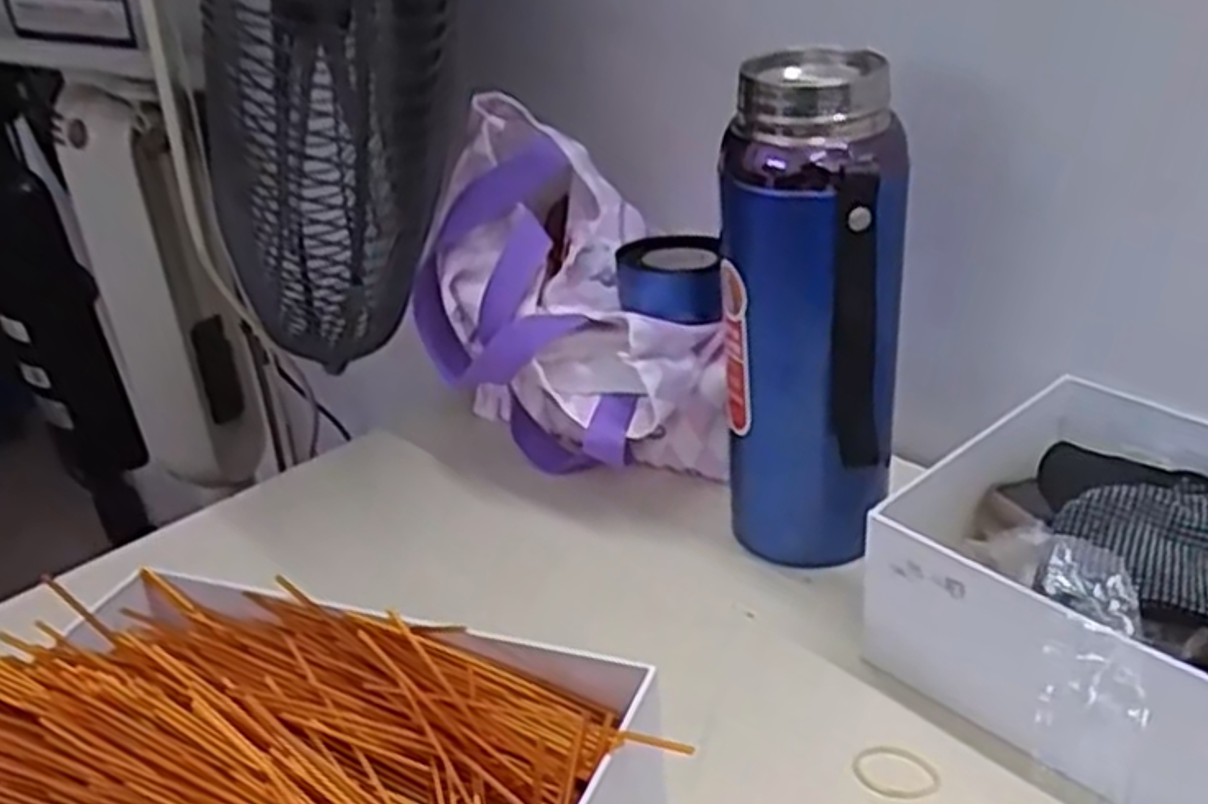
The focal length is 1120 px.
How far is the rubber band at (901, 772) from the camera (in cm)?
44.5
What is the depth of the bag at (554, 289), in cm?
58.6
